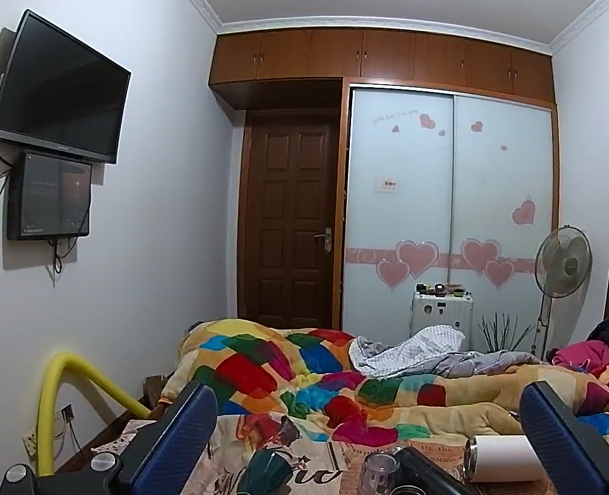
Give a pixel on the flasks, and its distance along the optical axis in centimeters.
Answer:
(445, 491), 40.4 centimeters

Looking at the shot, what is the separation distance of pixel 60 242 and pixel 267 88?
1943mm

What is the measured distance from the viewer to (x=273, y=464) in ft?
1.617

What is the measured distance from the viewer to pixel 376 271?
2.404 m

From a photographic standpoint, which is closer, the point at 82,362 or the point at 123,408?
the point at 82,362

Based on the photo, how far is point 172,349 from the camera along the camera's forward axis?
2186mm

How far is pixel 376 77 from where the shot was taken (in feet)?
7.613

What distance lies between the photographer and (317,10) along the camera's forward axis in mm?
2247

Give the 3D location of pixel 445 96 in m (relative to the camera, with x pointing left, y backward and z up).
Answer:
(-0.942, -2.285, 1.089)

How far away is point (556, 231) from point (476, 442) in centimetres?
172.9

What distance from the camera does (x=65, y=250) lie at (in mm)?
1267

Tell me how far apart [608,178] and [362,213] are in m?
1.598

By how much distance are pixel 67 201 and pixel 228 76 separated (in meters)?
1.742

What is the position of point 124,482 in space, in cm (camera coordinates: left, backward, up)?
(4.9, -7.0, -5.6)

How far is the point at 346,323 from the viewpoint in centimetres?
243.7

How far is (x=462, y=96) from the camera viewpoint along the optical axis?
88.58 inches

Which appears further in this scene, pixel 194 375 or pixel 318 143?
pixel 318 143

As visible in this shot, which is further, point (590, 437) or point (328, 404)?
point (328, 404)
